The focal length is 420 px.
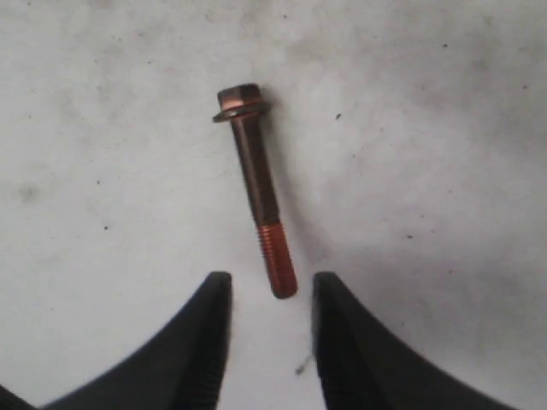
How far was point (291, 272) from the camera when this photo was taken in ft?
0.465

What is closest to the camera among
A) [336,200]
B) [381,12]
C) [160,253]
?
[381,12]

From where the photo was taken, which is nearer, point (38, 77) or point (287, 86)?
point (287, 86)

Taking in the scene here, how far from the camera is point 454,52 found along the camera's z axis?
0.416 feet

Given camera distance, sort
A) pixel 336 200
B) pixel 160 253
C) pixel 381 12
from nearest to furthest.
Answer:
1. pixel 381 12
2. pixel 336 200
3. pixel 160 253

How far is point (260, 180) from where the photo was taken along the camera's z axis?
0.137m

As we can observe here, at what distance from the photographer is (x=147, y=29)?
14.7 centimetres

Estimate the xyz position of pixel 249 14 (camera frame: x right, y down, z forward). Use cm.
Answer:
(-0.8, -5.7, 13.7)

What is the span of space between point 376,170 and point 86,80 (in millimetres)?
112

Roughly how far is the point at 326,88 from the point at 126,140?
80 millimetres

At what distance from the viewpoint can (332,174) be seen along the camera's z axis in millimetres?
147

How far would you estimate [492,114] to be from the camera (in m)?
0.129

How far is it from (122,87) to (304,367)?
13.2cm

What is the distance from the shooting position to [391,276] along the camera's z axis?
6.00 inches

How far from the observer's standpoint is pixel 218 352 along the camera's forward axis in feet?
0.315

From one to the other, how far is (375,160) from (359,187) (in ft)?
0.037

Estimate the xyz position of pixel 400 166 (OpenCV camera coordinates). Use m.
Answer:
(0.042, -0.007, 0.140)

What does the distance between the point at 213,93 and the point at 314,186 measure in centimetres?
4.9

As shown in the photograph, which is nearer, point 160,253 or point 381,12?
point 381,12

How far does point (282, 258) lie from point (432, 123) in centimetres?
6.6

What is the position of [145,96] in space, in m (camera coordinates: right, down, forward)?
(-0.048, -0.033, 0.155)

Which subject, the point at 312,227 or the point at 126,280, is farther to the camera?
the point at 126,280

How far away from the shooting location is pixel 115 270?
0.596 feet
